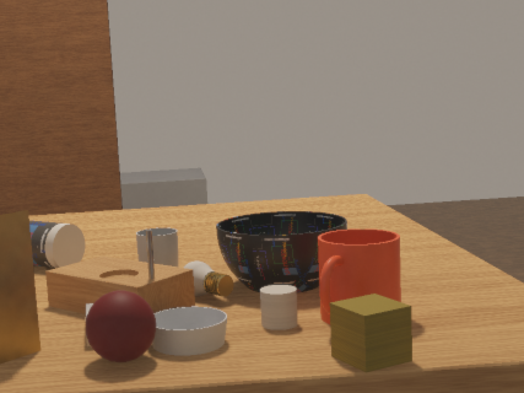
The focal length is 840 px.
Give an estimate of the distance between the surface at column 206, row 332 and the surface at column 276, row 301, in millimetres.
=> 96
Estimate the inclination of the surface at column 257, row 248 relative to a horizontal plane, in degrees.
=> 84
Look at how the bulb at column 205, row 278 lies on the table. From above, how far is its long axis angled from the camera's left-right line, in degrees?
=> 47
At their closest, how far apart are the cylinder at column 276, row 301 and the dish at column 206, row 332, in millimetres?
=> 47
